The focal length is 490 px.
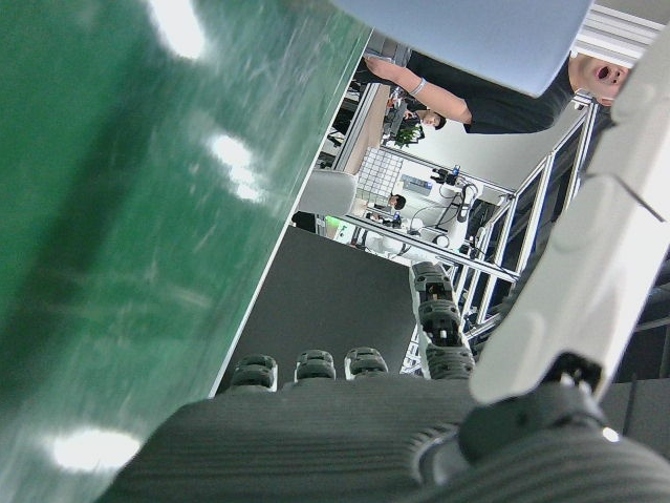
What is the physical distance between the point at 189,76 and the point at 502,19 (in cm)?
7.9

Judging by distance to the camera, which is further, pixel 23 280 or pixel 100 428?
pixel 100 428

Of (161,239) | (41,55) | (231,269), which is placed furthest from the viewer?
(231,269)

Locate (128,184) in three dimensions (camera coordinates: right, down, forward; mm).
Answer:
(-43, -14, 100)

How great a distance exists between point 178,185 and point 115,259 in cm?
2.7

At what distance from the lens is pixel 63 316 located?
0.096 m

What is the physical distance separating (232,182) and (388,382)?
0.100 m

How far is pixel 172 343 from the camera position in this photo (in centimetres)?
17.7

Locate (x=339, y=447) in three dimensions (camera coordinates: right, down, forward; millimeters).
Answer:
(1, 32, 80)

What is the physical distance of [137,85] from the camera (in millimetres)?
89

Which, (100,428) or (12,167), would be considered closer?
(12,167)

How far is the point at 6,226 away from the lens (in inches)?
2.80

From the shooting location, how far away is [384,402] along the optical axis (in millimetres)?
92

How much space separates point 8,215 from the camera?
0.070m

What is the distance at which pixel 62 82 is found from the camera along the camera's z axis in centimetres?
7.0

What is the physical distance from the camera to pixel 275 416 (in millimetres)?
88

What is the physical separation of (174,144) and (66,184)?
0.120 ft

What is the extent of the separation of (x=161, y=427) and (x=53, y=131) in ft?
0.175

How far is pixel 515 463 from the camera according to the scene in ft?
0.219

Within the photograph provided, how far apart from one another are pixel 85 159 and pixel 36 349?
0.124ft

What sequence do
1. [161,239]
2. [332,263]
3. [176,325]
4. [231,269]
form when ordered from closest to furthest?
[161,239] → [176,325] → [231,269] → [332,263]

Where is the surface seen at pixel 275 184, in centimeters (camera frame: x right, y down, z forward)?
(-3.0, -3.3, 24.3)

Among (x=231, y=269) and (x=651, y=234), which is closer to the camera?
(x=651, y=234)
